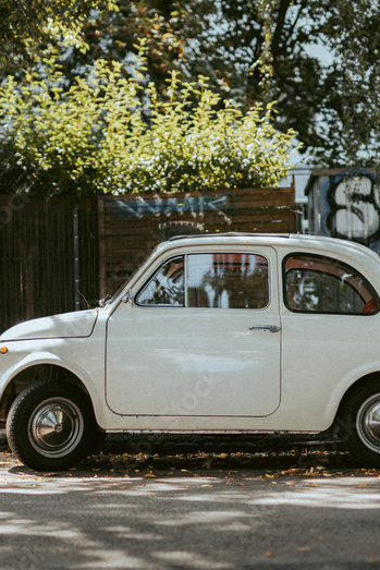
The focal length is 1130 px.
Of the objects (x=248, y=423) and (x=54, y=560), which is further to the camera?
(x=248, y=423)

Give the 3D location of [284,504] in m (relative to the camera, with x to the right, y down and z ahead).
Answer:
(0.59, 1.37, 7.05)

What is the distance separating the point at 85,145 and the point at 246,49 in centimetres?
1208

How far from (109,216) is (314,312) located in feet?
20.1

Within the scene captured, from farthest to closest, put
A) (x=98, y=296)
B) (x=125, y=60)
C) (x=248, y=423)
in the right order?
(x=125, y=60), (x=98, y=296), (x=248, y=423)

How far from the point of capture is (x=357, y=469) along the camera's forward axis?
28.8 ft

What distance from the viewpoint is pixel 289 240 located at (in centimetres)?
898

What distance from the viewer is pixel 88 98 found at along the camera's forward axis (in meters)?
15.7

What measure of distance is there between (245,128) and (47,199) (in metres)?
2.73

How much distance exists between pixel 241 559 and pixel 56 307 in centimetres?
919

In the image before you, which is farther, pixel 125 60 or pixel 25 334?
pixel 125 60

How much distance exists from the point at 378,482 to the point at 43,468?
8.65ft

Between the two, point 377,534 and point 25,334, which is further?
point 25,334

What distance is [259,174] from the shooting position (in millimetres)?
14573

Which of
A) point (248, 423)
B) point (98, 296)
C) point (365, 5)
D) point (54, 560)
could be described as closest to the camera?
point (54, 560)

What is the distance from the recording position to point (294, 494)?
7.49 meters

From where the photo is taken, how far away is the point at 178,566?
5376 mm

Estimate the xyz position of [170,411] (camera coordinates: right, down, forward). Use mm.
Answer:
(-150, 968, 8643)

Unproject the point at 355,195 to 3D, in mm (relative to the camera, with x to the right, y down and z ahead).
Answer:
(3129, -1687, 21320)

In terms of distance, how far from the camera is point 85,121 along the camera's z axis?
1523 centimetres

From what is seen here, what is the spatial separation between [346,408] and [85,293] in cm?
646

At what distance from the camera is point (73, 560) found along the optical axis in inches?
217

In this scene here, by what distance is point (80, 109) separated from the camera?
15.3m
